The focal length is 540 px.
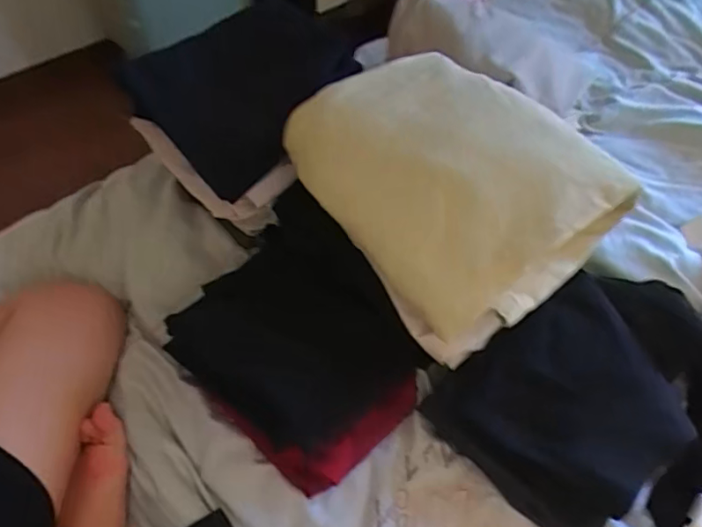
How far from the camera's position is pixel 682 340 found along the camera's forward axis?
21.76 inches

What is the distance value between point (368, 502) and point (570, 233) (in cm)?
30.7

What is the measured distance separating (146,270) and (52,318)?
0.12 m

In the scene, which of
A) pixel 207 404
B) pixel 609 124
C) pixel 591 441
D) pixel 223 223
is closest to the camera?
pixel 591 441

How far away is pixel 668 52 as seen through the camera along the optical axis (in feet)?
2.92

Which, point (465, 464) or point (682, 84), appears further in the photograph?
point (682, 84)

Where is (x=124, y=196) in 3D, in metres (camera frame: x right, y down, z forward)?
(-0.300, -0.088, 0.733)

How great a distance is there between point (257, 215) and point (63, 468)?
0.32m

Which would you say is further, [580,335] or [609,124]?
[609,124]

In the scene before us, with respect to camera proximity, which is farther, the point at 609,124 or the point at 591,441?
the point at 609,124

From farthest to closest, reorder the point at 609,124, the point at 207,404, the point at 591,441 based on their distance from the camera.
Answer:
the point at 609,124
the point at 207,404
the point at 591,441

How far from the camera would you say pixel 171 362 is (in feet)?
1.91

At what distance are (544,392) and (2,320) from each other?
580 mm

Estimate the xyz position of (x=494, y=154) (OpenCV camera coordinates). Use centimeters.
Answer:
(13.3, -10.1, 50.1)

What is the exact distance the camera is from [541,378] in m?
0.51

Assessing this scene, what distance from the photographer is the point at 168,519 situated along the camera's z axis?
1.646 ft

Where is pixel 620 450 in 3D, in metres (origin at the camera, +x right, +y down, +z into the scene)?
(0.244, 0.170, 0.477)

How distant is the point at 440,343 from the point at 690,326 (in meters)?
0.27

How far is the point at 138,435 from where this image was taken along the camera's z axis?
54.1cm

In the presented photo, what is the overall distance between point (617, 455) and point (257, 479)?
1.092 ft

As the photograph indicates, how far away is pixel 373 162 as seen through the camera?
0.56m

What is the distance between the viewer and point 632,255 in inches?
25.68

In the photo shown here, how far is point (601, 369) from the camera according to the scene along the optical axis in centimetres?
51.8
